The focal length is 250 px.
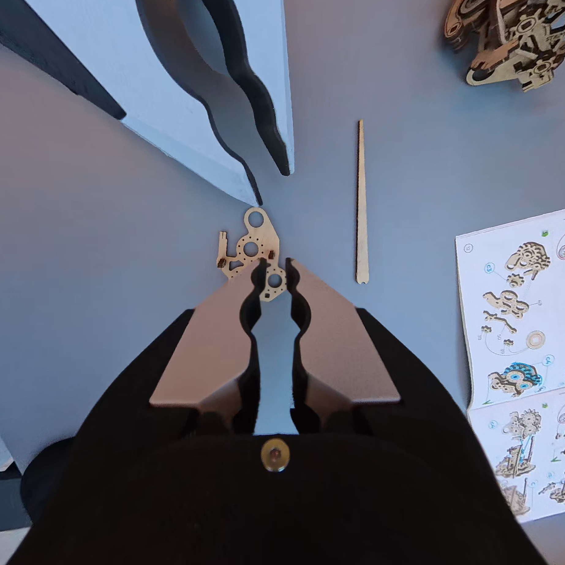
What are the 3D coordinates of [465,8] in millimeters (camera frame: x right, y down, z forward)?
(97, -146, 133)

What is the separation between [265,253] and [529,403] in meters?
0.259

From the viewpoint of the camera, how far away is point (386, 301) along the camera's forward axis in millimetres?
187

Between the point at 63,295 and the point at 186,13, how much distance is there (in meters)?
0.188

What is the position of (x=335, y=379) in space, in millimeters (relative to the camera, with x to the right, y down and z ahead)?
(15, 27, 69)

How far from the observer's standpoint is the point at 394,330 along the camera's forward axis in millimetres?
193

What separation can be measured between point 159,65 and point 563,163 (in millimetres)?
248

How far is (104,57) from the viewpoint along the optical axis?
0.067 m

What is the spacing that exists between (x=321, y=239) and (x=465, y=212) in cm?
10.3

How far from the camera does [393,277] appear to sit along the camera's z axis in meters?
0.182

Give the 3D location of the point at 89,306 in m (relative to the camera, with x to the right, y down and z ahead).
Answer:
(-0.136, 0.017, 0.171)

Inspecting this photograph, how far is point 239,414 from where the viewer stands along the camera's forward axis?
0.647ft

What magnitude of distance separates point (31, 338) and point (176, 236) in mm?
130

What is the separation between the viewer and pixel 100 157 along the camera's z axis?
0.490 ft

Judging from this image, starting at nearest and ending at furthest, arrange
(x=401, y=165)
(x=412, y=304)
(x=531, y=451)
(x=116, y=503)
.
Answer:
(x=116, y=503), (x=401, y=165), (x=412, y=304), (x=531, y=451)

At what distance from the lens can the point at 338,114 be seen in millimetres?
154

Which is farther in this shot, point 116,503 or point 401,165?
point 401,165

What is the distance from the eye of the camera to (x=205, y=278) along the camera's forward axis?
17.2cm

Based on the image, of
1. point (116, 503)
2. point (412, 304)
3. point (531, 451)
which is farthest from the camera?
point (531, 451)

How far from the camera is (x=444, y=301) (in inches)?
7.48

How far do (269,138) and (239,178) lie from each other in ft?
0.082

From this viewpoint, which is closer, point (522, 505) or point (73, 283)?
point (73, 283)

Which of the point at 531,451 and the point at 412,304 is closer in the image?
the point at 412,304
